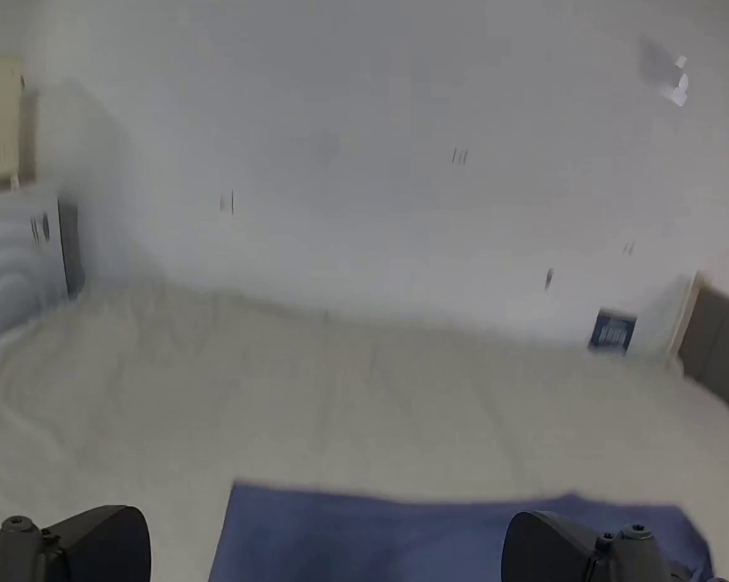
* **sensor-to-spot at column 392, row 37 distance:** 0.853m.
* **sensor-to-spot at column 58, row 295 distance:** 0.932m.
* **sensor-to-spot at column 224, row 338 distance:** 0.733m.
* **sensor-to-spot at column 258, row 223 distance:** 1.021m.
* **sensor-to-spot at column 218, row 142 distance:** 0.957m.
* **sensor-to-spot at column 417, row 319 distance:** 1.076m.
